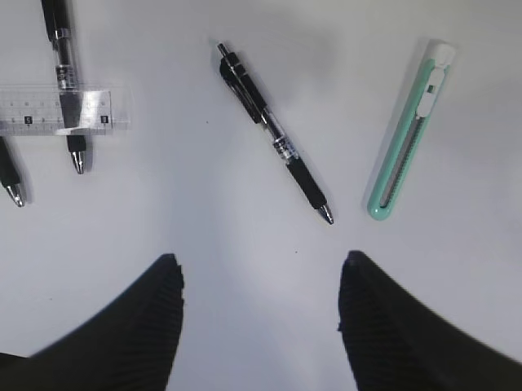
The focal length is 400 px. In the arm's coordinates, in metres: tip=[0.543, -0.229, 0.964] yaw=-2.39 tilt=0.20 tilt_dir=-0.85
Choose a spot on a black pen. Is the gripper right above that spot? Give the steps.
Black pen: pixel (232, 71)
Spot straight below the gripper: (252, 161)
Error right in the picture ≈ -0.013 m
Error up in the picture ≈ 0.063 m
Picture right, in the arm's axes = (cos(yaw), sin(yaw)) = (cos(-2.39), sin(-2.39)) = (-0.731, -0.683)
Picture up, in the arm's axes = (-sin(yaw), cos(yaw)) = (0.683, -0.731)
Move = error right × picture right + error up × picture up = -0.013 × (-0.731, -0.683) + 0.063 × (0.683, -0.731) = (0.053, -0.037) m
Goal = tip + move = (0.543, -0.229) + (0.053, -0.037) = (0.596, -0.266) m
Length of the move = √(0.053² + (-0.037)²) = 0.065 m
Lined up (within 0.02 m)? 0.065 ≥ 0.02, so no
